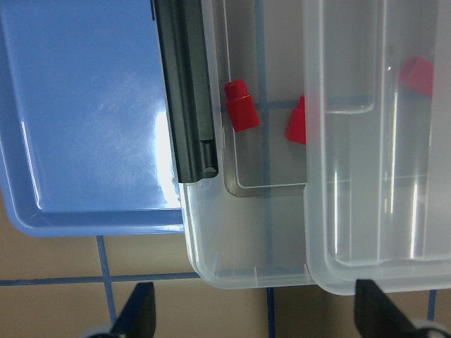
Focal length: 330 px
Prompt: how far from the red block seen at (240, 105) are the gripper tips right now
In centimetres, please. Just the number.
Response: 25

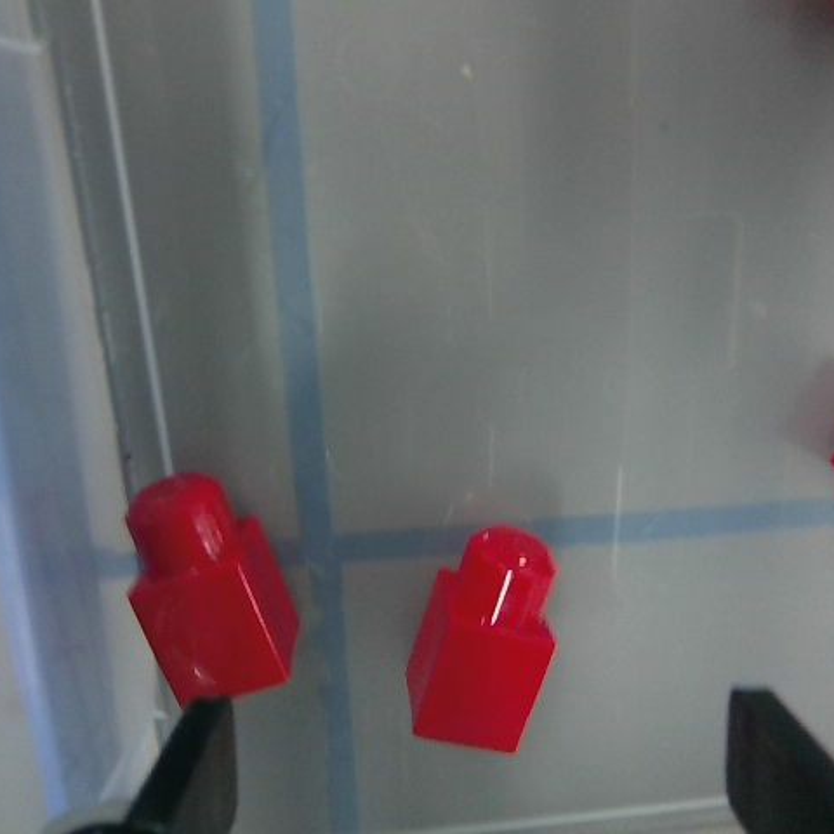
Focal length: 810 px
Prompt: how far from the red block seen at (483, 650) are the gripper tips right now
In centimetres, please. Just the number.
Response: 5

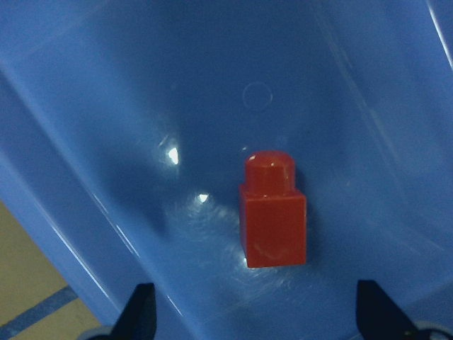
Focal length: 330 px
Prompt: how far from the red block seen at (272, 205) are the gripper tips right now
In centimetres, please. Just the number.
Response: 4

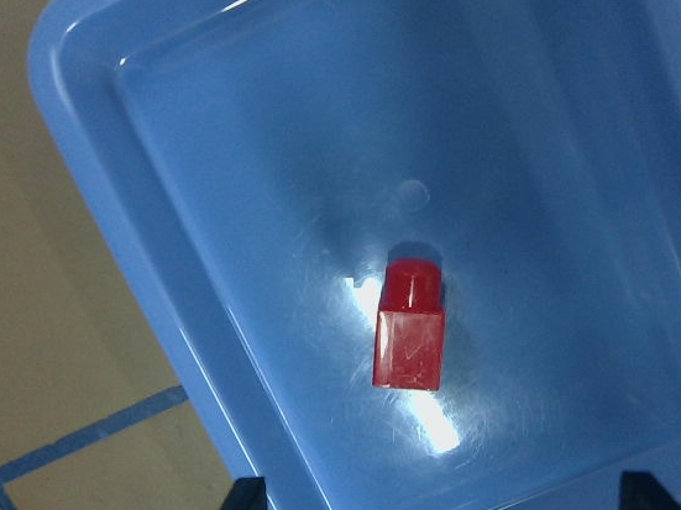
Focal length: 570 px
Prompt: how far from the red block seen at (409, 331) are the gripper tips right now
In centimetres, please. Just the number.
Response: 10

